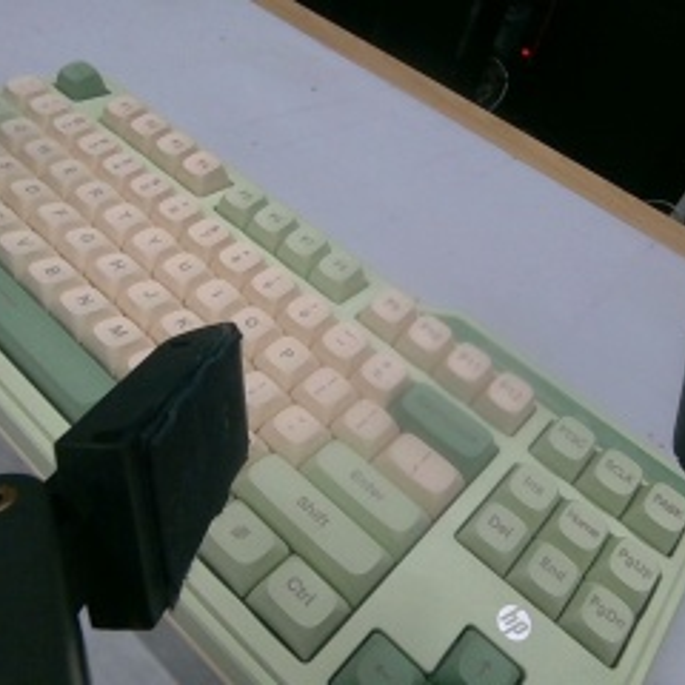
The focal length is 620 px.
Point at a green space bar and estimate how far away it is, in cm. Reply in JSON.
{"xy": [15, 321], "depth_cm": 20.0}
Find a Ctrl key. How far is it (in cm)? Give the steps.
Position in the image: (295, 600)
Edges: (271, 577), (329, 636)
Span in the image = sqrt((329 - 271)^2 + (636 - 577)^2) = 83 px
Actual span ≈ 2.1 cm
Depth = focal length * actual span / span in the image = 620 * 2.1 / 83 = 15.7 cm
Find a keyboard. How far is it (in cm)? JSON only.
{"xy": [458, 538], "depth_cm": 19.1}
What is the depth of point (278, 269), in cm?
24.3
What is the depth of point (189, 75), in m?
0.42
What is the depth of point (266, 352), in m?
0.22
